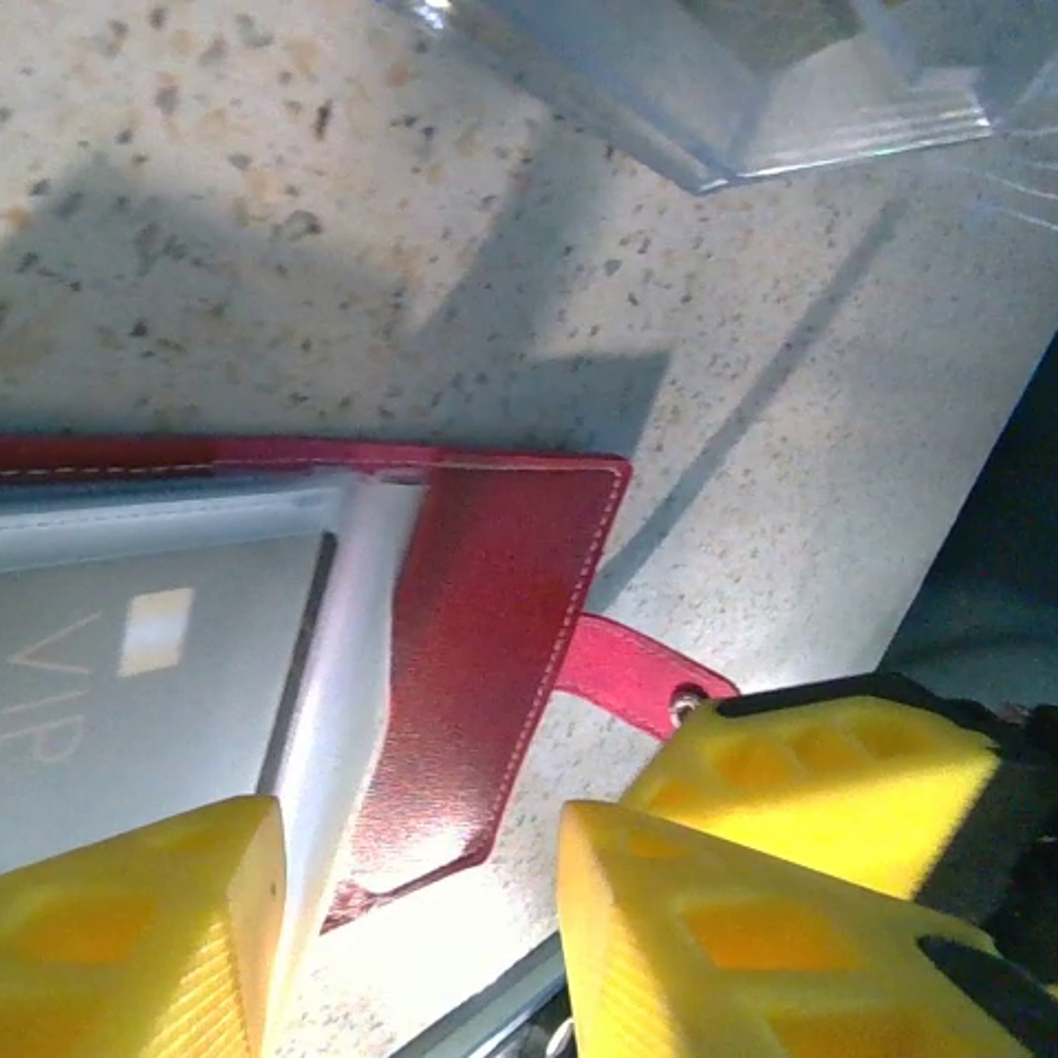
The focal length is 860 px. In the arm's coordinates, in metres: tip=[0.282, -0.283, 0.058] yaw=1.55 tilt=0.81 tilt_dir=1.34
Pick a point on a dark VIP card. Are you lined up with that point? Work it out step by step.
Dark VIP card: at (106, 695)
Where the gripper would land, going straight down: (236, 683)
Gap right in the image ~ -0.016 m
Gap up in the image ~ 0.010 m
Image right, in the arm's axes = (cos(yaw), sin(yaw)) = (cos(1.55), sin(1.55)) = (0.021, 1.000)
Image up, in the arm's axes = (-sin(yaw), cos(yaw)) = (-1.000, 0.021)
Move = gap right * image right + gap up * image up = -0.016 * (0.021, 1.000) + 0.010 * (-1.000, 0.021) = (-0.010, -0.016) m
New position = tip + move = (0.282, -0.283) + (-0.010, -0.016) = (0.272, -0.299) m
Distance to move = sqrt((-0.010)**2 + (-0.016)**2) = 0.019 m
Lined up (within 0.02 m)? 0.019 < 0.02, so yes
